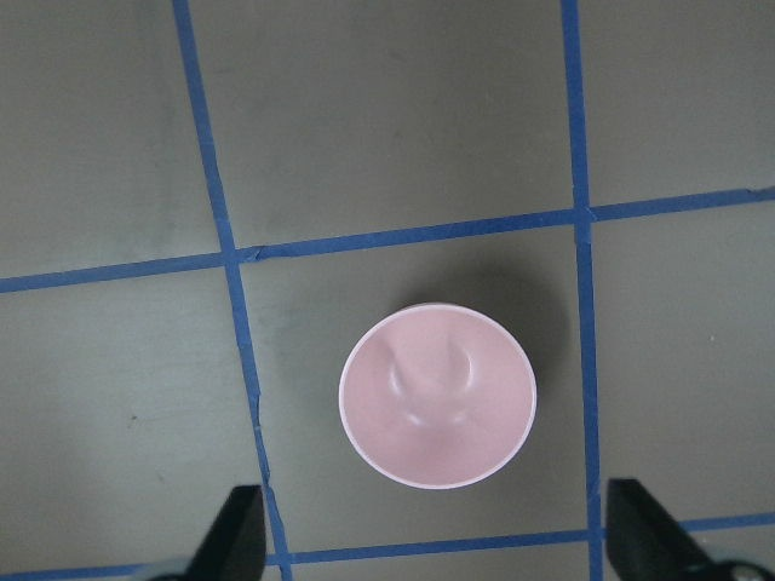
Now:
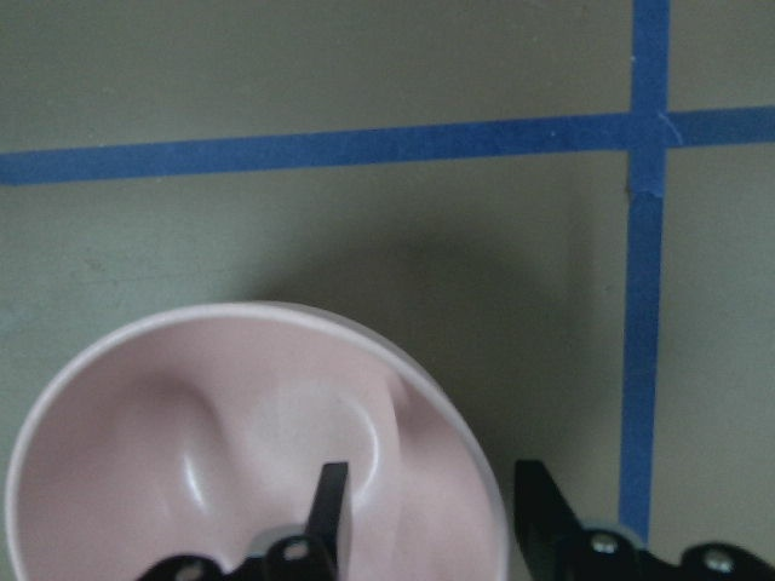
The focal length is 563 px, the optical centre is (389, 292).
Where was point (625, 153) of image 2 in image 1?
[573, 225]
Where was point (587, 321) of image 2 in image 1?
[562, 299]
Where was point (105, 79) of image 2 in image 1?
[340, 207]
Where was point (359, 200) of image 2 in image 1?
[456, 253]
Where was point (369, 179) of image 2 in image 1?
[460, 244]
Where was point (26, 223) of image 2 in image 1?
[301, 273]
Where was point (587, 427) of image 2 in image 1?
[566, 348]
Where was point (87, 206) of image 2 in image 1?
[331, 263]
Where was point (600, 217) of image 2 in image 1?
[564, 253]
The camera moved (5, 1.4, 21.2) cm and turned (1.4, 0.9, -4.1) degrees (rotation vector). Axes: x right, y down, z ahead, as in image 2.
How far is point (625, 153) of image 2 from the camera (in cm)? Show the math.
In image 1: (573, 225)
Lens distortion: small
Without the rotation = (573, 225) rotated by (-1.4, -0.9, 4.1) degrees = (567, 252)
Shift in y = 252 - 153 = 99 px
Pixels from centre = 252 - 292 = -40 px
Depth = (focal length × move down - pixels from centre × move ahead) / shift = (563 × 1.4 - (-40) × 21.2) / 99 = (788.2 - (-848)) / 99 = 1636.2 / 99 = 16.5 cm
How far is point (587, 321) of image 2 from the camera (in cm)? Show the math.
In image 1: (562, 299)
Lens distortion: small
Without the rotation = (562, 299) rotated by (-1.4, -0.9, 4.1) degrees = (551, 325)
Shift in x = 551 - 587 = -36 px
Pixels from centre = 551 - 389 = 162 px
Depth = (focal length × move right - pixels from centre × move ahead) / shift = (563 × 5 - 162 × 21.2) / (-36) = (2815 - 3434.4) / (-36) = -619.4 / (-36) = 17.2 cm
